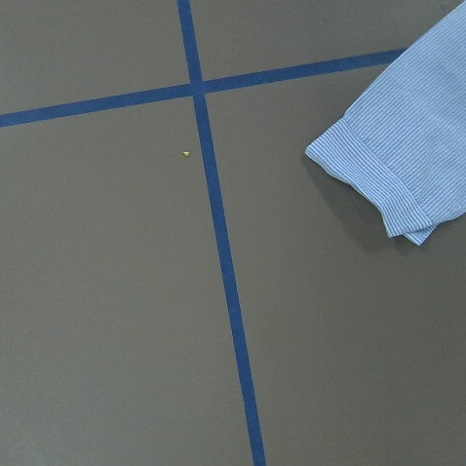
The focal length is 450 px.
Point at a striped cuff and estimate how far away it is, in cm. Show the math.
Position in the image: (338, 151)
Edge pixels: (323, 134), (422, 241)
Size in the image = √((422 − 323)² + (241 − 134)²) = 146 px
Actual size ≈ 11.5 cm
Depth = focal length × actual size / size in the image = 450 × 11.5 / 146 = 35.4 cm
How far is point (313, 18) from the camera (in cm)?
36.1
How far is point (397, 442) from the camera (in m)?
0.365
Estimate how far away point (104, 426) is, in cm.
36.4
